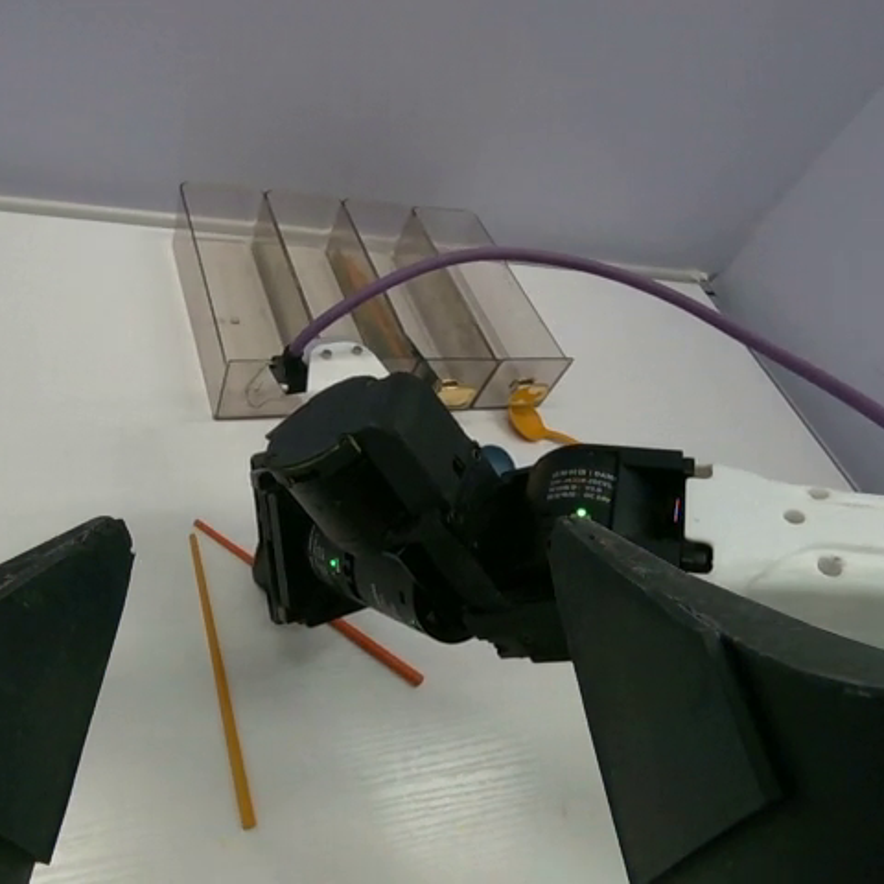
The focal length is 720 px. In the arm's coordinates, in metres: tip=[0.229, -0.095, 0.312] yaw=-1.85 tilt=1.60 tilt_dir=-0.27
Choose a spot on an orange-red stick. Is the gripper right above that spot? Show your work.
Orange-red stick: pixel (383, 654)
Spot straight below the gripper: (178, 856)
Gap right in the image ≈ 0.114 m
Gap up in the image ≈ 0.126 m
Image right, in the arm's axes = (cos(yaw), sin(yaw)) = (cos(-1.85), sin(-1.85)) = (-0.276, -0.961)
Image up, in the arm's axes = (-sin(yaw), cos(yaw)) = (0.961, -0.276)
Move = gap right · image right + gap up · image up = 0.114 · (-0.276, -0.961) + 0.126 · (0.961, -0.276) = (0.090, -0.144) m
Target = tip + move = (0.229, -0.095) + (0.090, -0.144) = (0.319, -0.239) m
Length of the move = √(0.090² + (-0.144)²) = 0.170 m
Lined up (within 0.02 m)? 0.170 ≥ 0.02, so no
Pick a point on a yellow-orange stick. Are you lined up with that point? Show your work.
Yellow-orange stick: pixel (199, 569)
Spot straight below the gripper: (178, 856)
Gap right in the image ≈ -0.014 m, after correcting for the viewing angle (in raw pixels, the point is right of the landing spot)
Gap up in the image ≈ 0.169 m
Image right, in the arm's axes = (cos(yaw), sin(yaw)) = (cos(-1.85), sin(-1.85)) = (-0.276, -0.961)
Image up, in the arm's axes = (-sin(yaw), cos(yaw)) = (0.961, -0.276)
Move = gap right · image right + gap up · image up = -0.014 · (-0.276, -0.961) + 0.169 · (0.961, -0.276) = (0.166, -0.033) m
Target = tip + move = (0.229, -0.095) + (0.166, -0.033) = (0.395, -0.128) m
Length of the move = √(0.166² + (-0.033)²) = 0.169 m
Lined up (within 0.02 m)? 0.169 ≥ 0.02, so no
